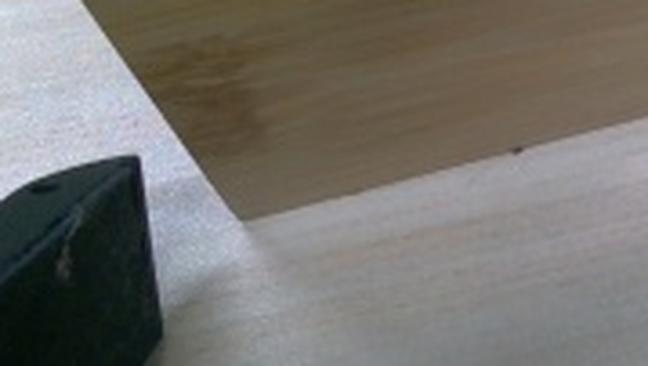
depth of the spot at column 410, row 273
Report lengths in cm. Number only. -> 9.8
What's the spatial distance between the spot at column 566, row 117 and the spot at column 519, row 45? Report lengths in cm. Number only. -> 2.1
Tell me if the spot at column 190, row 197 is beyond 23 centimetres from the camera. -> no
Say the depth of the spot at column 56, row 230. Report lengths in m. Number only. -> 0.073
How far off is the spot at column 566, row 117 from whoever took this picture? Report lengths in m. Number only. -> 0.096
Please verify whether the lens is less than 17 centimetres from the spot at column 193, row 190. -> yes
